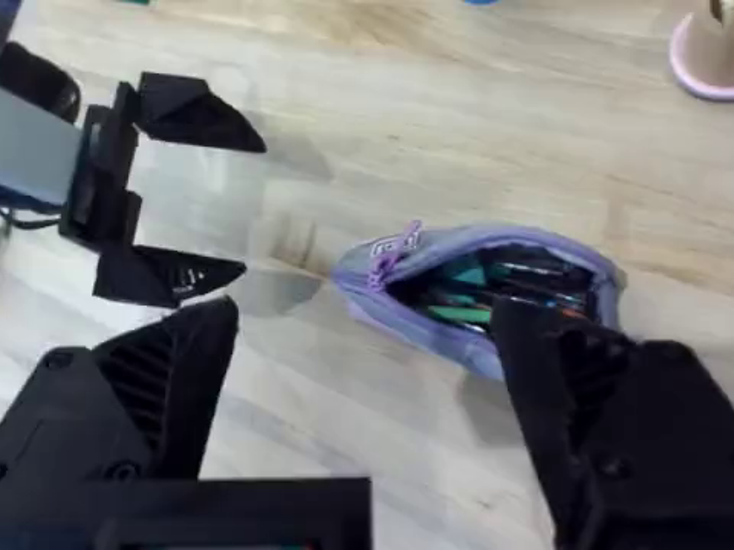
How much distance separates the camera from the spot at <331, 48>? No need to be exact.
57 cm

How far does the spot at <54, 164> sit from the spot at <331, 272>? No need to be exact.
25 cm

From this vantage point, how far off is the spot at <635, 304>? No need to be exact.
42 cm

